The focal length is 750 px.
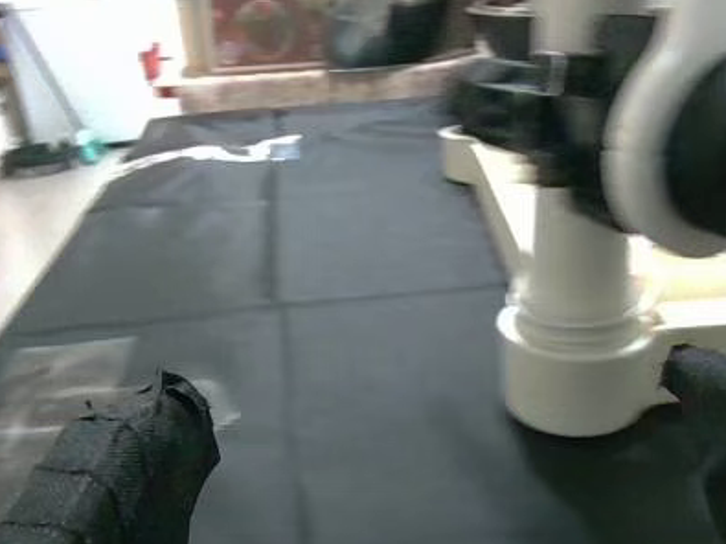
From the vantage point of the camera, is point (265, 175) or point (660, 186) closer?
point (660, 186)

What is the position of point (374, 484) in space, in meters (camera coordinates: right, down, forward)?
(0.004, 0.076, 0.262)

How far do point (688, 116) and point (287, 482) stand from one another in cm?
17.8

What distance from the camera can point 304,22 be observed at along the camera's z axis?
3.920ft

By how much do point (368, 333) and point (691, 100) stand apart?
8.60 inches

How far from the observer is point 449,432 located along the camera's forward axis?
287 millimetres

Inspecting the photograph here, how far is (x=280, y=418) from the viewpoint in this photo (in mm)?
305

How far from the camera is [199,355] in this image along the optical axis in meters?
0.36

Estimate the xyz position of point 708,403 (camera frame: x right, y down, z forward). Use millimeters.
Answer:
(43, 17, 92)

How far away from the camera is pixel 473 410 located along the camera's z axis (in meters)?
0.30

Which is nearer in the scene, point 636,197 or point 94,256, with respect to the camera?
point 636,197

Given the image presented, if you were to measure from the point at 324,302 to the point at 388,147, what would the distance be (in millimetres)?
335

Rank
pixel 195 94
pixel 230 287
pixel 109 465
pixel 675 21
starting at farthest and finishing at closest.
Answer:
pixel 195 94, pixel 230 287, pixel 675 21, pixel 109 465

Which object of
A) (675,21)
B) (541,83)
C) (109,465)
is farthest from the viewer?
(541,83)

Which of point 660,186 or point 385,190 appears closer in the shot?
point 660,186

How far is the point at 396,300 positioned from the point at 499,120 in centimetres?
17.4

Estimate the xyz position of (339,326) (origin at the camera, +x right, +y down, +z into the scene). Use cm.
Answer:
(-1.3, 2.8, 37.8)

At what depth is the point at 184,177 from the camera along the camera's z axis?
2.101ft

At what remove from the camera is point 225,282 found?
0.43m

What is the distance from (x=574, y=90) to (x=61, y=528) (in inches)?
7.74

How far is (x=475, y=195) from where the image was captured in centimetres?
55.6

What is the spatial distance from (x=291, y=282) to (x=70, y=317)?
0.391 feet

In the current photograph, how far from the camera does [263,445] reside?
287mm
